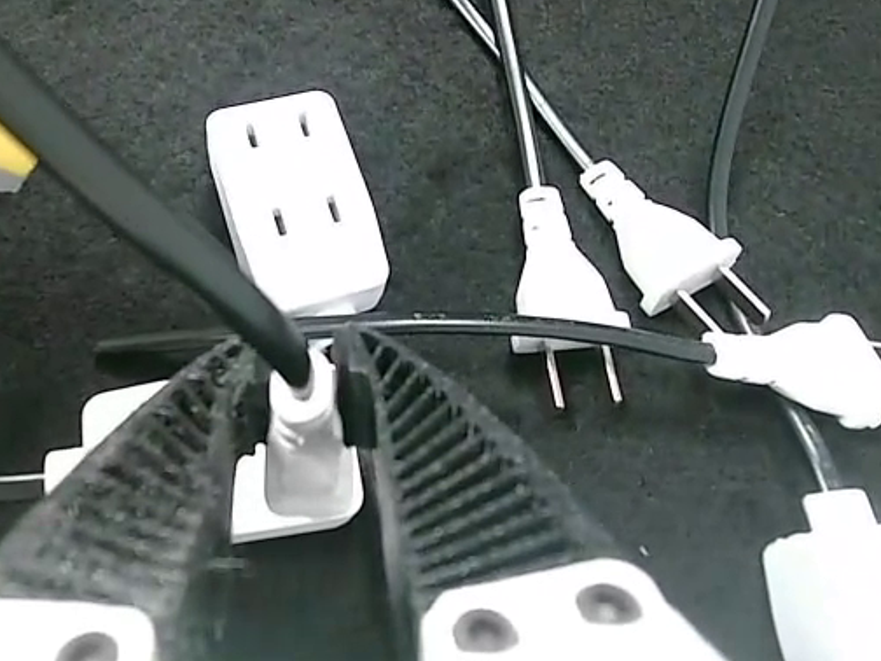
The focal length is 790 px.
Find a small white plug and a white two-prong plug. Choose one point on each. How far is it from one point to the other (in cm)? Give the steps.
Small white plug: at (673, 259), depth ~ 17.9 cm
White two-prong plug: at (560, 282), depth ~ 17.2 cm
Offset in the image plane ~ 2.7 cm
Depth offset = 17.9 - 17.2 = 0.7 cm
Distance = sqrt(offset in the image plane**2 + depth offset**2) = sqrt(2.7**2 + 0.7**2) = 2.8 cm
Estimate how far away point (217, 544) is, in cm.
9.3
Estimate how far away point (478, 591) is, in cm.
7.8
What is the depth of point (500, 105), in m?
0.207
